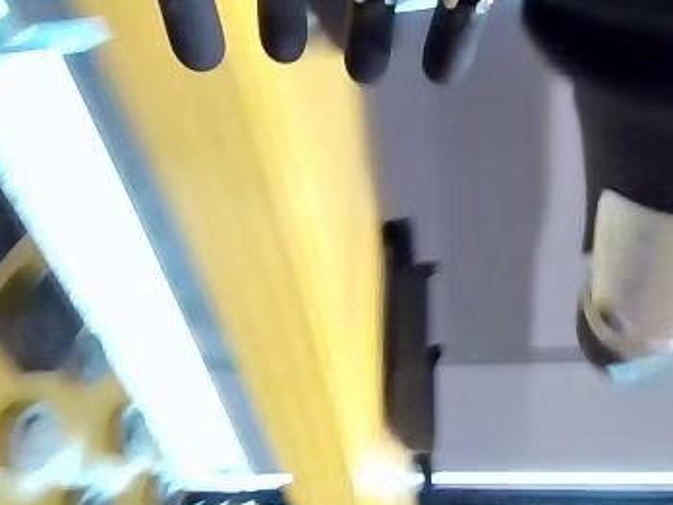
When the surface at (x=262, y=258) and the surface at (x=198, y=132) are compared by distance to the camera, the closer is the surface at (x=198, y=132).
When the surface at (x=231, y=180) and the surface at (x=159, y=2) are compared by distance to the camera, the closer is the surface at (x=159, y=2).
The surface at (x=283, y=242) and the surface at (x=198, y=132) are 6 cm apart.
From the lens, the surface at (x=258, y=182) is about 25 cm away.
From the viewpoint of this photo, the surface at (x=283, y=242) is 27 cm away.
